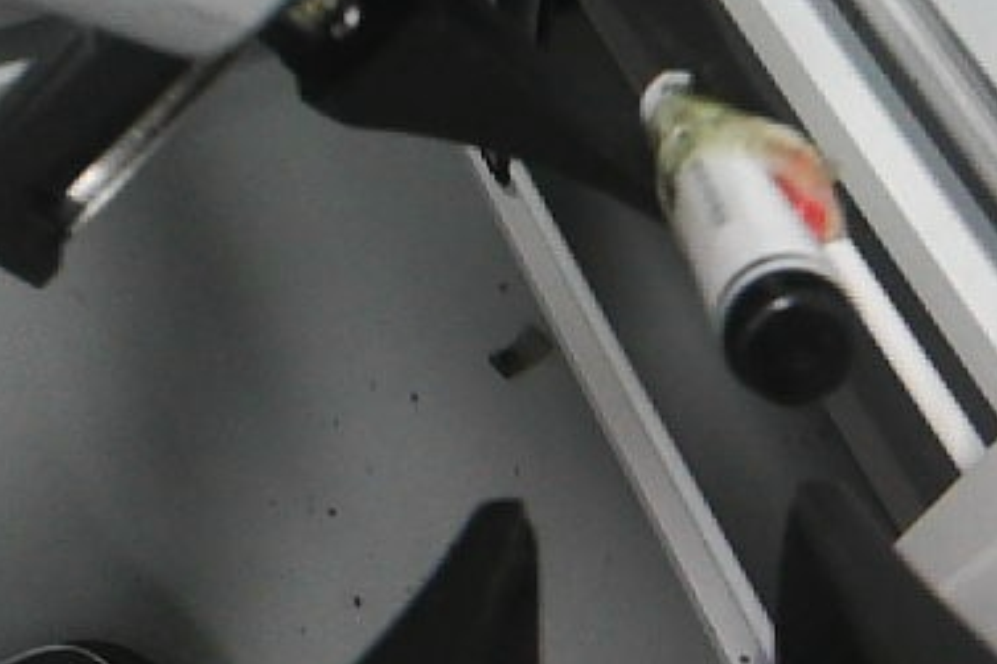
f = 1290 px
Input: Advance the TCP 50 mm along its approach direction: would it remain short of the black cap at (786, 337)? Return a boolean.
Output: False
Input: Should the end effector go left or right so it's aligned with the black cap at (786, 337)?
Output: Right.
